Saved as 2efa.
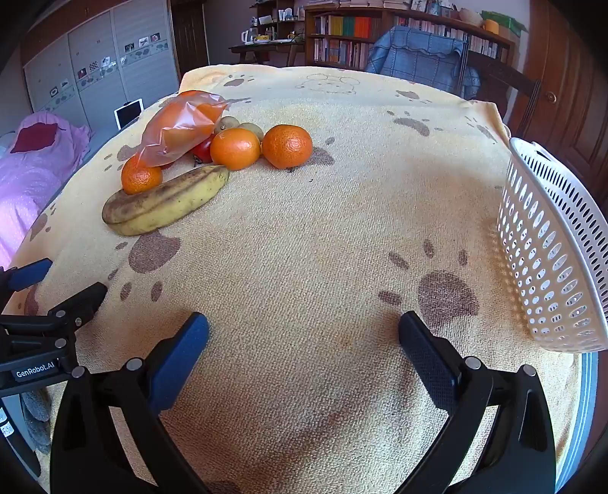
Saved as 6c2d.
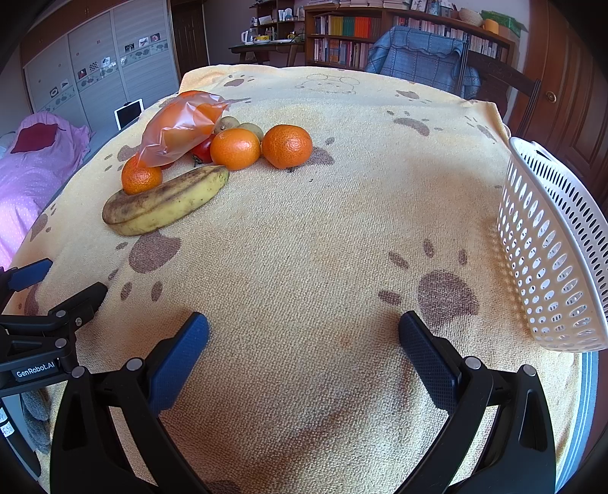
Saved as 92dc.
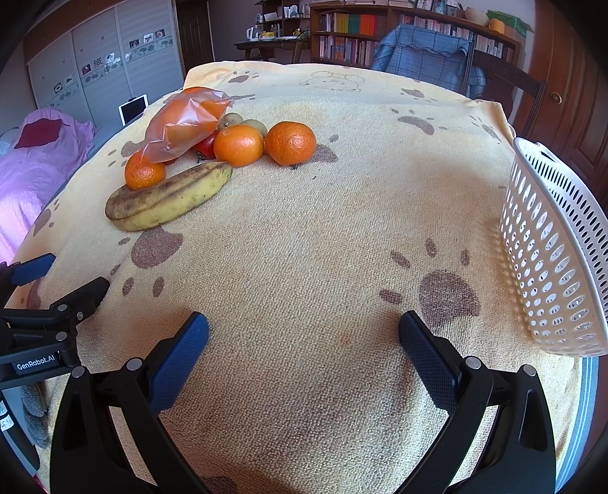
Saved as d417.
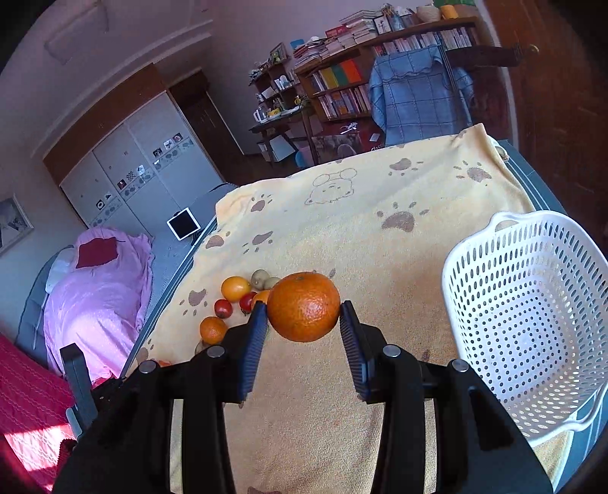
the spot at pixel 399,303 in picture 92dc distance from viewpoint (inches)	4.5
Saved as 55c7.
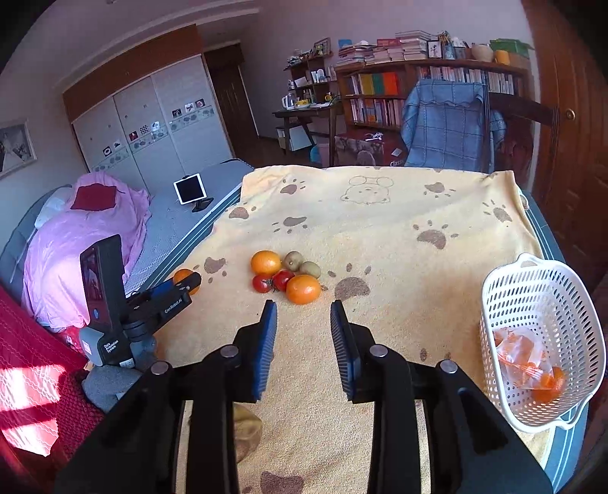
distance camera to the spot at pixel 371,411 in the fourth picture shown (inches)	6.3
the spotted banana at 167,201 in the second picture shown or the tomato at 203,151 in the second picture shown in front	spotted banana
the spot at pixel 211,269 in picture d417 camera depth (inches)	16.8
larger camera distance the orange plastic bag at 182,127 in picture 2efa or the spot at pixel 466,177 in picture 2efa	spot at pixel 466,177 in picture 2efa
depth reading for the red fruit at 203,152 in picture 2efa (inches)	7.0
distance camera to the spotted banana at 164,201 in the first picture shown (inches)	5.3
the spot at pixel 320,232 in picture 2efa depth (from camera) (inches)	5.7
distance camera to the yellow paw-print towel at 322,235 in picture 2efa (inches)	5.7
